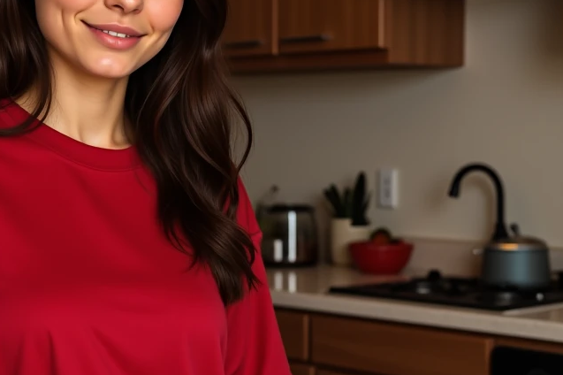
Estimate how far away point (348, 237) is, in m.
3.676
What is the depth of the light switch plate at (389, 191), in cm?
361.7
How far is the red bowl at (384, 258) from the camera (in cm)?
346.3
